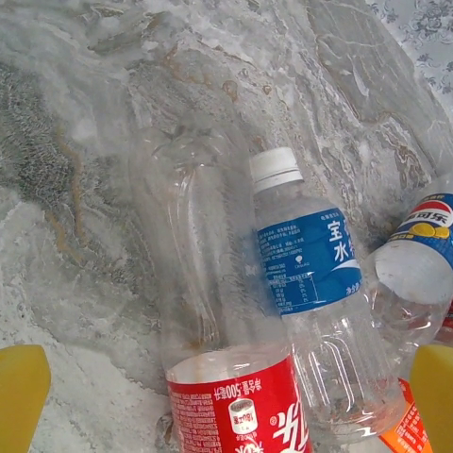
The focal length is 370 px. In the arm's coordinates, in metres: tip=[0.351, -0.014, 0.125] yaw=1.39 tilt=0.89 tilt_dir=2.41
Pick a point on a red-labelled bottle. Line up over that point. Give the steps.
Red-labelled bottle: pixel (238, 406)
Where the gripper would land: (108, 350)
Offset right in the picture: about 0.038 m
Offset up in the picture: about -0.020 m
Picture right, in the arm's axes = (cos(yaw), sin(yaw)) = (cos(1.39), sin(1.39)) = (0.180, 0.984)
Picture up, in the arm's axes = (-sin(yaw), cos(yaw)) = (-0.984, 0.180)
Move = offset right * picture right + offset up * picture up = 0.038 * (0.180, 0.984) + (-0.020) * (-0.984, 0.180) = (0.027, 0.034) m
Target = tip + move = (0.351, -0.014) + (0.027, 0.034) = (0.378, 0.020) m
Length of the move = sqrt(0.027^2 + 0.034^2) = 0.043 m
Already lined up (within 0.02 m)? 0.043 >= 0.02, so no
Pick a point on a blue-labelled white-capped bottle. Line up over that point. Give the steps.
Blue-labelled white-capped bottle: pixel (309, 264)
Where the gripper would land: (108, 350)
Offset right in the picture: about 0.082 m
Offset up in the picture: about 0.041 m
Picture right, in the arm's axes = (cos(yaw), sin(yaw)) = (cos(1.39), sin(1.39)) = (0.180, 0.984)
Picture up, in the arm's axes = (-sin(yaw), cos(yaw)) = (-0.984, 0.180)
Move = offset right * picture right + offset up * picture up = 0.082 * (0.180, 0.984) + 0.041 * (-0.984, 0.180) = (-0.026, 0.088) m
Target = tip + move = (0.351, -0.014) + (-0.026, 0.088) = (0.325, 0.074) m
Length of the move = sqrt((-0.026)^2 + 0.088^2) = 0.092 m
Already lined up (within 0.02 m)? 0.092 >= 0.02, so no
